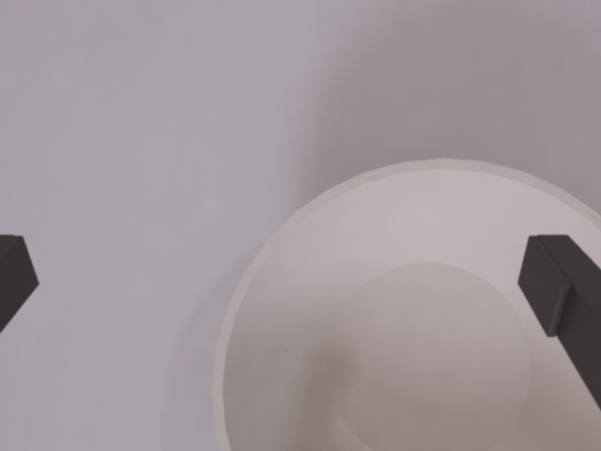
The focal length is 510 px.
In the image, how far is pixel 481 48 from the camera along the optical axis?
0.18 m

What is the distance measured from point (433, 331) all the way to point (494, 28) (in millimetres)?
109

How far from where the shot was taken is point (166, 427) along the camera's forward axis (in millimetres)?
185

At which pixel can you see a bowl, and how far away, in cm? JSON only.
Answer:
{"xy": [413, 319], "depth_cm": 17.3}

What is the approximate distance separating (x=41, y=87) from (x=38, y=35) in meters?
0.02

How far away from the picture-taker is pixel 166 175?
0.19 metres

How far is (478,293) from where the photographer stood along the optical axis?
0.17 meters

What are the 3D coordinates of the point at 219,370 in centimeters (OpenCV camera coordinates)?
(-2.3, 4.1, 14.6)

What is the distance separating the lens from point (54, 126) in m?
0.19

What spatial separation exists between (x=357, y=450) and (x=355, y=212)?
0.270 ft

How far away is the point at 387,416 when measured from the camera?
0.17 meters

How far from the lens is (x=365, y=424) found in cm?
17.4

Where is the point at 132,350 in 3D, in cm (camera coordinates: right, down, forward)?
(-6.0, 4.5, 18.7)

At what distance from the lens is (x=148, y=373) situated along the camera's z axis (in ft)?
0.61

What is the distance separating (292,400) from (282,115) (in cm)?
9.9
